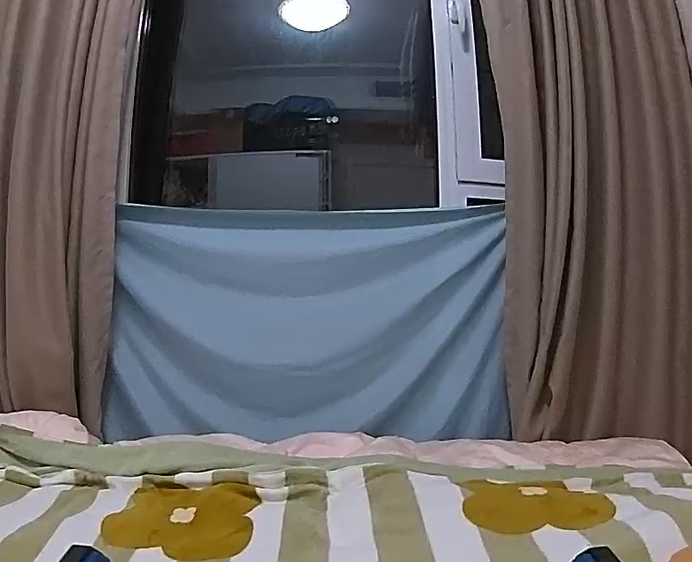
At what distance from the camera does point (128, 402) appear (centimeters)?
The camera sees point (128, 402) at a depth of 133 centimeters.
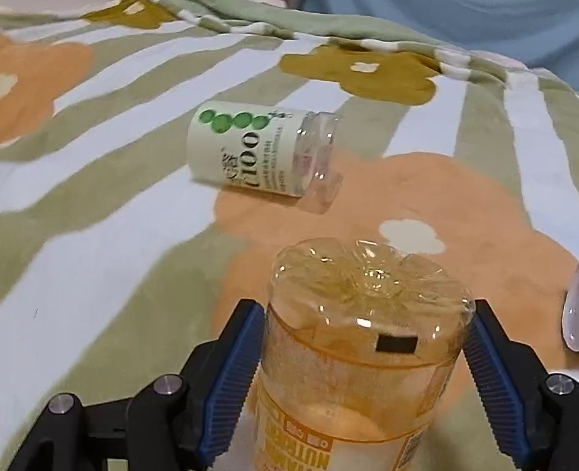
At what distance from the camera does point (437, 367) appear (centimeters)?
The camera sees point (437, 367) at a depth of 9 centimeters.
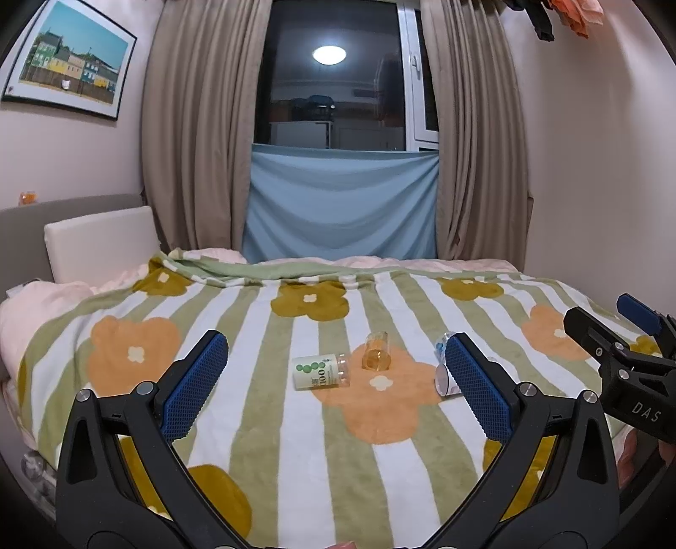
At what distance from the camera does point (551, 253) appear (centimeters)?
The camera sees point (551, 253) at a depth of 100 centimeters.
